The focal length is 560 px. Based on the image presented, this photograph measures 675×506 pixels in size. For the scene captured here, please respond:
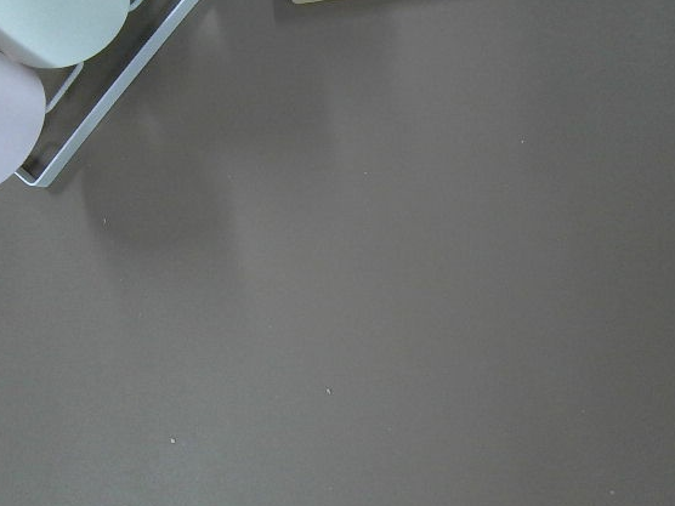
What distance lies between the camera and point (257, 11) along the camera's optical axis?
36.3 cm

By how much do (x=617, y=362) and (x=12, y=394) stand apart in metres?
0.40

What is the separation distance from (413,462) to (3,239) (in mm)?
311

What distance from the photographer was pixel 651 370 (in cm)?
35.2

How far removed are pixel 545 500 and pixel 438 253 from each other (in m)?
0.17

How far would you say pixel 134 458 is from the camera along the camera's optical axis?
1.243 feet

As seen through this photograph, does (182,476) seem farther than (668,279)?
Yes

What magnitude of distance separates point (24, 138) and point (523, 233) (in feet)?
0.94

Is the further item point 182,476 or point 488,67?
point 182,476

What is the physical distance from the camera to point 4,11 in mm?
256

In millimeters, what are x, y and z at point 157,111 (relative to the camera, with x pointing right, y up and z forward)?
(-119, 94, 371)

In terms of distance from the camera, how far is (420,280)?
1.184 feet

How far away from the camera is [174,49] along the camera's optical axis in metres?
0.37

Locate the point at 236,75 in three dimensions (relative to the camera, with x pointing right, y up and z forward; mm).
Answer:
(-66, 116, 366)

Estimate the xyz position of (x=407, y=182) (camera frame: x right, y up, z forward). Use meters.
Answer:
(0.044, 0.045, 0.359)

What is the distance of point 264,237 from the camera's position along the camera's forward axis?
368 mm

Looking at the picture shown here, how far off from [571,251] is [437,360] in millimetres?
108

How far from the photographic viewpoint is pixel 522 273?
1.167ft

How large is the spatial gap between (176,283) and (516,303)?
0.22 metres

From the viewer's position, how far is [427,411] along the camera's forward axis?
363mm
